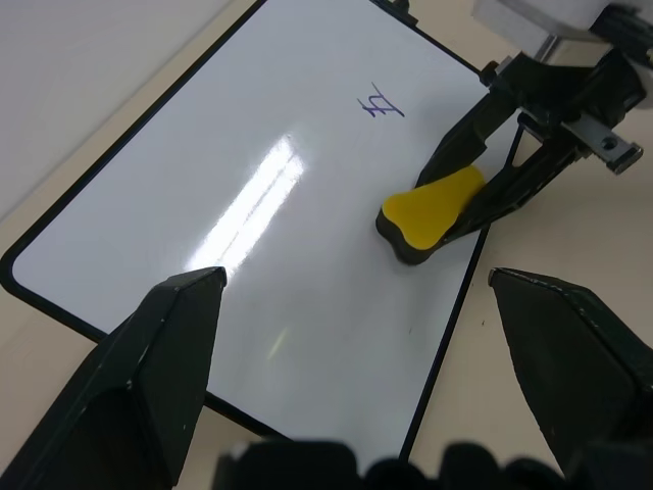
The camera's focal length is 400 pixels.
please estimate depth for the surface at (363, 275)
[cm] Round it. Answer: Roughly 21 centimeters from the viewpoint.
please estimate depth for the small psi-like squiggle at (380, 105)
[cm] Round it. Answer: Roughly 25 centimeters from the viewpoint.
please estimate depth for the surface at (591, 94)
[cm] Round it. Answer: Roughly 17 centimeters from the viewpoint.
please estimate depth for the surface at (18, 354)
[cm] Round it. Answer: Roughly 16 centimeters from the viewpoint.
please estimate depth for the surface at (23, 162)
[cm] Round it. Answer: Roughly 19 centimeters from the viewpoint.
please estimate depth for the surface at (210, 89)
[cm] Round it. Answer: Roughly 22 centimeters from the viewpoint.
